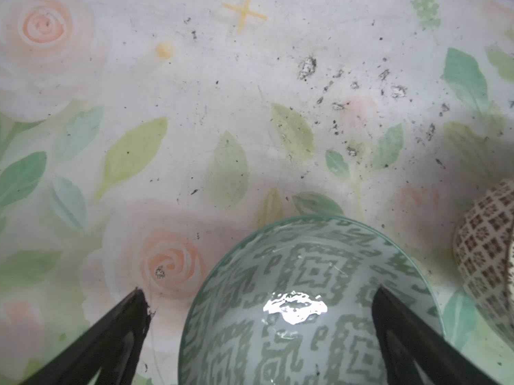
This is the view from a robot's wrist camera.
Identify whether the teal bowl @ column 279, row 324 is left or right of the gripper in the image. right
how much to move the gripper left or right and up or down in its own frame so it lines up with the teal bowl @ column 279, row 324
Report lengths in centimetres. 1.2 cm to the right, then 5.0 cm down
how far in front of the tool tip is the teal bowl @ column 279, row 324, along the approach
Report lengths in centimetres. 2.3 cm
